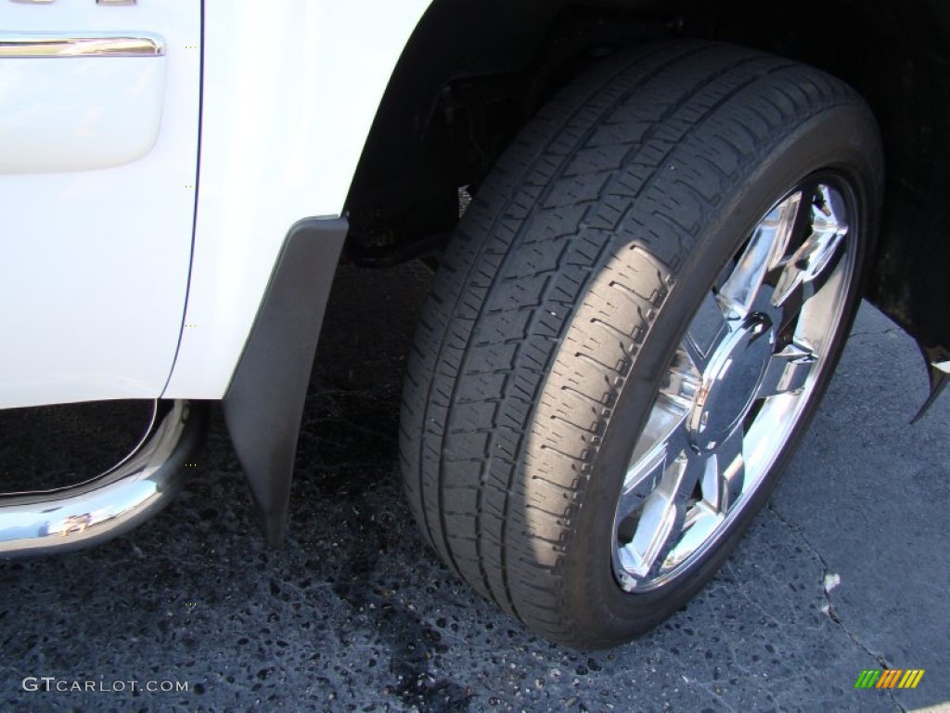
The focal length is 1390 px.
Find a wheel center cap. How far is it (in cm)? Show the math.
Pixel: (730, 382)
Edge pixels: (699, 448), (763, 315)
Apparent size = sqrt((763 - 699)^2 + (448 - 315)^2) = 148 px
Real size ≈ 18.8 cm
Depth = focal length * real size / apparent size = 1390 * 18.8 / 148 = 176.6 cm
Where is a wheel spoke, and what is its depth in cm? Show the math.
Pixel: (663, 512)
Edge pixels: (636, 576), (684, 429)
Apparent size = sqrt((684 - 636)^2 + (576 - 429)^2) = 155 px
Real size ≈ 20.0 cm
Depth = focal length * real size / apparent size = 1390 * 20.0 / 155 = 179.4 cm
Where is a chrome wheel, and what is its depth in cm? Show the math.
Pixel: (738, 386)
Edge pixels: (632, 591), (840, 181)
Apparent size = sqrt((840 - 632)^2 + (591 - 181)^2) = 460 px
Real size ≈ 59.5 cm
Depth = focal length * real size / apparent size = 1390 * 59.5 / 460 = 179.8 cm
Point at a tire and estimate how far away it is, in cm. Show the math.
Pixel: (628, 331)
Edge pixels: (505, 607), (770, 56)
Apparent size = sqrt((770 - 505)^2 + (607 - 56)^2) = 611 px
Real size ≈ 68.9 cm
Depth = focal length * real size / apparent size = 1390 * 68.9 / 611 = 156.7 cm
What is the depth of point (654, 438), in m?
1.721
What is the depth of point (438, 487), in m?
1.610
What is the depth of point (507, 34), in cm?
163.7
